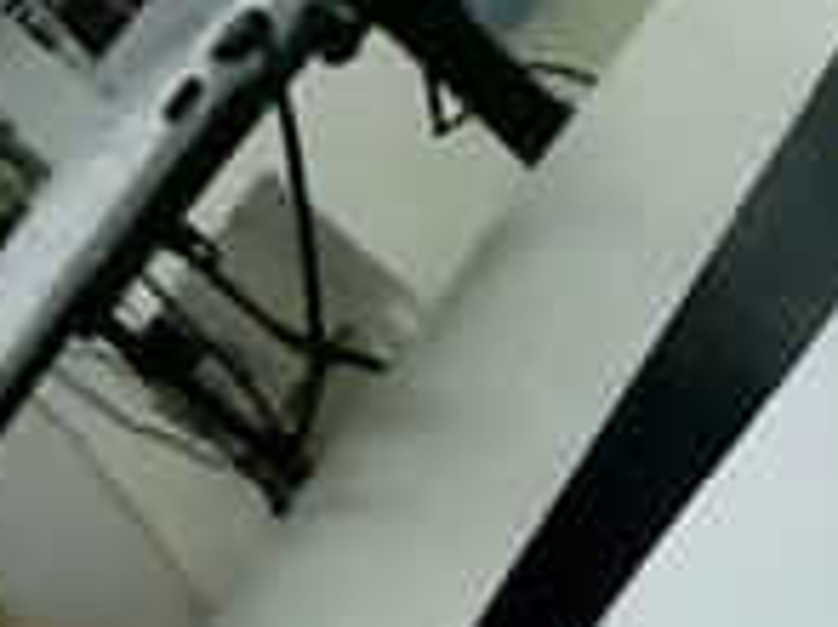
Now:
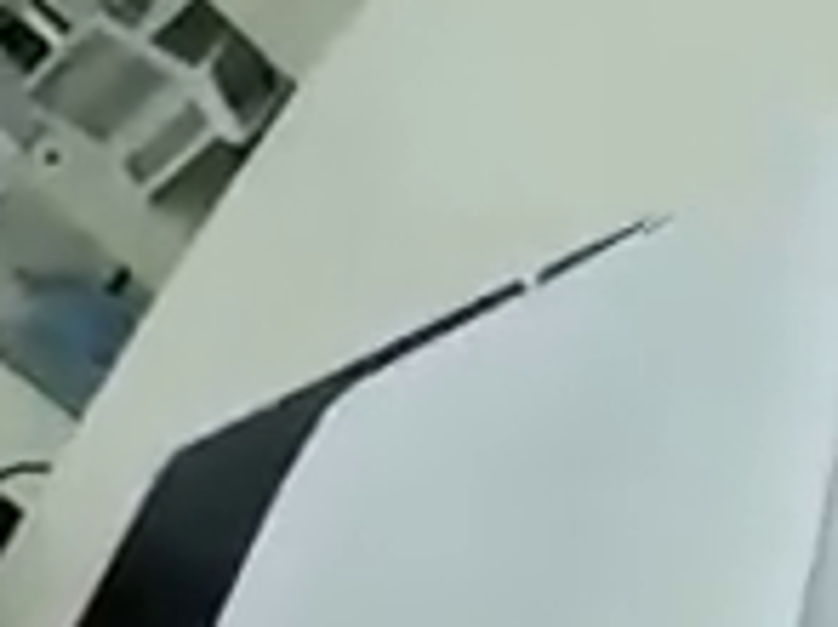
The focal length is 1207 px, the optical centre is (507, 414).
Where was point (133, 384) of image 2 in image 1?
out of view
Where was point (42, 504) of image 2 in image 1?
[599, 100]
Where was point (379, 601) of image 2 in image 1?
out of view
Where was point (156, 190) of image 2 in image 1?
out of view
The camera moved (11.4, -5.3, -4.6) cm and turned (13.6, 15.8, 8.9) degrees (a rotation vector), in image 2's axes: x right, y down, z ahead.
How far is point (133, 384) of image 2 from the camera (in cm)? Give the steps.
Same point in image 1: out of view, so can't triangulate
Estimated depth: about 54.7 cm
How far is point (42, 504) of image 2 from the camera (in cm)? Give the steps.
Same point in image 1: (599, 100)
Lens distortion: too large to triangulate
Estimated depth: about 53.7 cm
